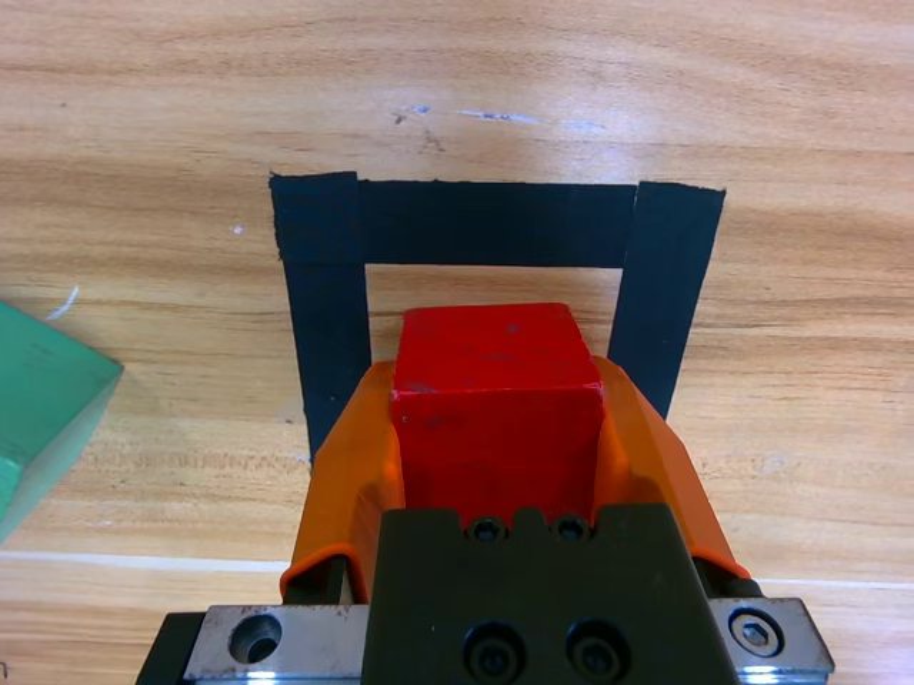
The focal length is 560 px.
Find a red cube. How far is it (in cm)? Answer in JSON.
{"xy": [496, 391], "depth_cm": 10.7}
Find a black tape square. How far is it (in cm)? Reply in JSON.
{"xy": [494, 223], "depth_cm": 13.1}
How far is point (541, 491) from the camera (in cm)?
11.9
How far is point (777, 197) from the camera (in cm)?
12.6
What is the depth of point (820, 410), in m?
0.15
